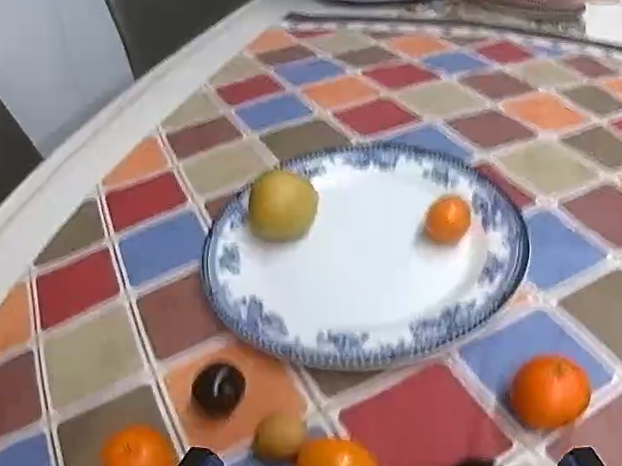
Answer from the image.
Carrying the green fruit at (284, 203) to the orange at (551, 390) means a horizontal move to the right in the frame.
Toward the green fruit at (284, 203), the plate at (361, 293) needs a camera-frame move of 5 centimetres to the left, 6 centimetres up and 1 centimetre forward.
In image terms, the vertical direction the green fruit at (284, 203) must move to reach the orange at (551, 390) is down.
